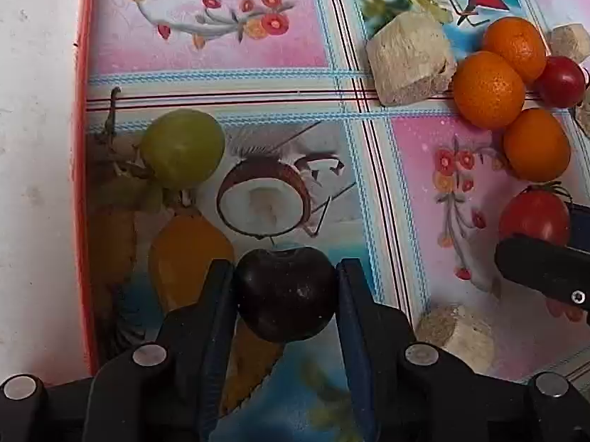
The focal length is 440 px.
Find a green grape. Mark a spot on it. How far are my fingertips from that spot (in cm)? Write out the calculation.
Where the fingertips would meet: at (283, 272), depth ≈ 13.1 cm
Green grape: at (184, 147), depth ≈ 13.4 cm
Forward = object depth − fingertip depth = 13.4 − 13.1 = 0.3 cm
Right of the fingertips ≈ -3.1 cm
Down from the fingertips ≈ -3.8 cm
Straight-line distance = √(forward² + right² + down²) = √(0.3² + (-3.1)² + (-3.8)²) = 4.9 cm
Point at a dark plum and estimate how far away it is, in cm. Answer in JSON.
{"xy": [284, 293], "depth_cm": 10.7}
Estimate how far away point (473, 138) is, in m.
0.19
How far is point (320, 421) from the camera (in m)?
0.13
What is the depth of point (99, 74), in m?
0.15
